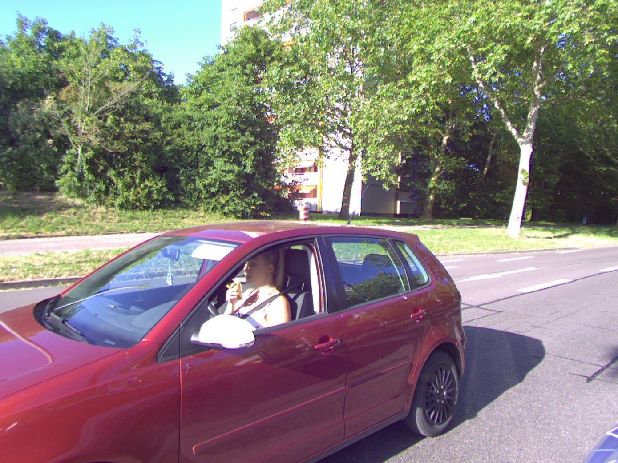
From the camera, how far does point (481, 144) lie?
41744 millimetres

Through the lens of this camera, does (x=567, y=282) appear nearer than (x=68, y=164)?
Yes

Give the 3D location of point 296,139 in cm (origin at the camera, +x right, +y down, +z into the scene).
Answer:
(-63, -430, 2137)

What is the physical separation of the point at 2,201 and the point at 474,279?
1702cm

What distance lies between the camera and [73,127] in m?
19.5

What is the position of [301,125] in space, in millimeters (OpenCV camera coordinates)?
(-427, -5347, 22868)

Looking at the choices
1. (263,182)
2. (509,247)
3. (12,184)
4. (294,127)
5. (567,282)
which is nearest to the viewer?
(567,282)

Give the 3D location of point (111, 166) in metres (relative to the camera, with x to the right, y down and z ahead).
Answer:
(-9.04, -2.83, 19.32)

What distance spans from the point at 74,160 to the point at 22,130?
2693mm

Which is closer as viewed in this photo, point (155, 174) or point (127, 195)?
point (127, 195)

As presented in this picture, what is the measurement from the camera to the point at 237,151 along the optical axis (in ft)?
73.9

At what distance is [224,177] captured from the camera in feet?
69.4

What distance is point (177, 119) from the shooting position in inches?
870

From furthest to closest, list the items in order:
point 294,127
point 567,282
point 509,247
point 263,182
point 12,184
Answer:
point 263,182
point 294,127
point 509,247
point 12,184
point 567,282

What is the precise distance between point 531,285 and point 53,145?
18.8 m

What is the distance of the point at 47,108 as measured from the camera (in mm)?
18818

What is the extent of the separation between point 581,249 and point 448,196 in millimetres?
19102

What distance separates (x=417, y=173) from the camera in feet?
146

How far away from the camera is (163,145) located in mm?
20876

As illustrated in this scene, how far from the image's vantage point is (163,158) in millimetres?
21162

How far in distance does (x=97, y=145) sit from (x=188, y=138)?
15.1 feet

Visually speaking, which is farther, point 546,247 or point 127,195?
point 546,247

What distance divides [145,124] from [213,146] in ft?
12.4
